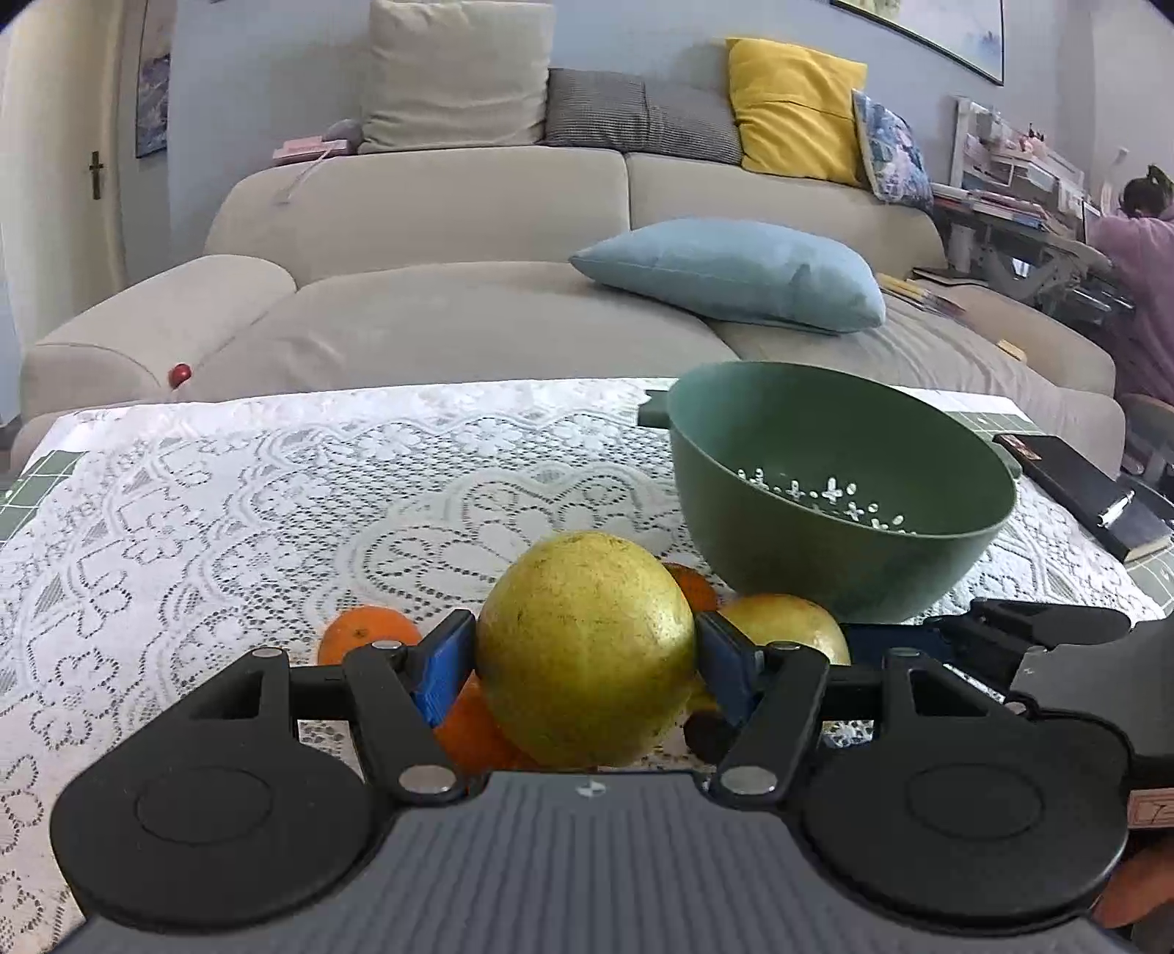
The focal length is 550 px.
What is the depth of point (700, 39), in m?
1.058
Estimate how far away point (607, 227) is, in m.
1.109
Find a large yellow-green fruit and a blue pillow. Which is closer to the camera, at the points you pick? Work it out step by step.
Large yellow-green fruit: at (585, 630), depth ≈ 12.6 cm
Blue pillow: at (727, 269), depth ≈ 68.7 cm
Depths: 12.6 < 68.7
Closer: large yellow-green fruit
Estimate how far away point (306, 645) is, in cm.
22.4
